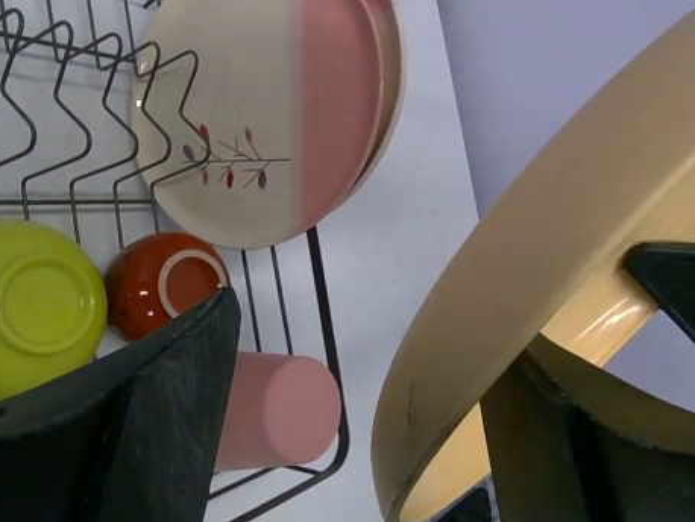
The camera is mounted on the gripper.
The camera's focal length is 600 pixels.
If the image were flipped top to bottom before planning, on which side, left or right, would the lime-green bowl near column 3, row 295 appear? Left
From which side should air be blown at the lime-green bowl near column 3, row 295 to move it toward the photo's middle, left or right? Left
